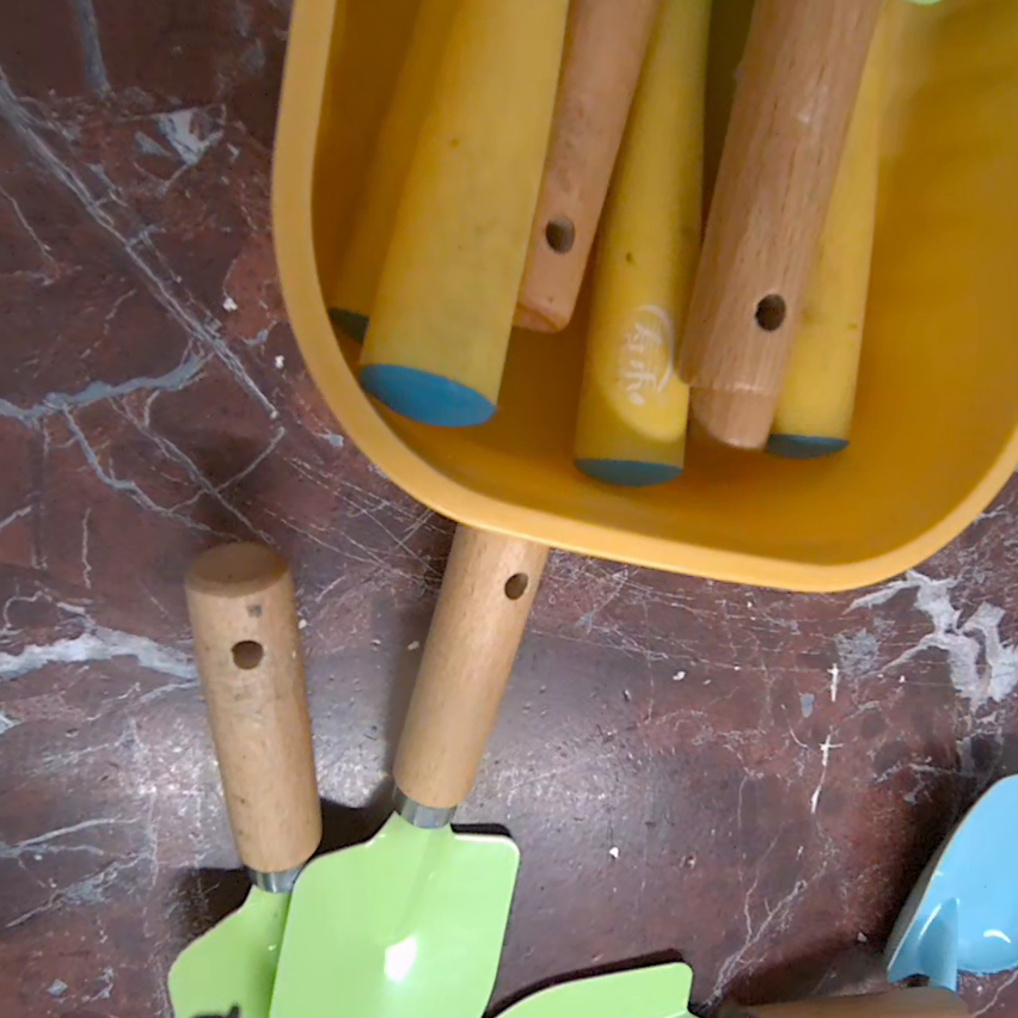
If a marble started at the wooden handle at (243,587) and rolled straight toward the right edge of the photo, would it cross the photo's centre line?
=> yes
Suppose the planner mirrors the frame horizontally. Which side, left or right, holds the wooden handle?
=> right
